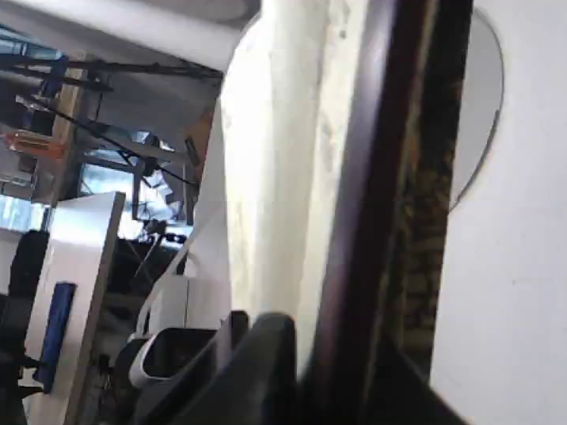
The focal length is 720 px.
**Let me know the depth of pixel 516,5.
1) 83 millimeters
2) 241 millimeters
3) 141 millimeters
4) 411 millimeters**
4

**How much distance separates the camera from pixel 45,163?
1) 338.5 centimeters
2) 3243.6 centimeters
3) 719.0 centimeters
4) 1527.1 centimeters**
1

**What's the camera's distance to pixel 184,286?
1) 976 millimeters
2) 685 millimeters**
1

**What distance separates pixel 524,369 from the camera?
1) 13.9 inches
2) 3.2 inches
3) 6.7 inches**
1

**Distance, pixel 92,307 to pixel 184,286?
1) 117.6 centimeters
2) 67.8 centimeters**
1

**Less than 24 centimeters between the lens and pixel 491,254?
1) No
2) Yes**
1

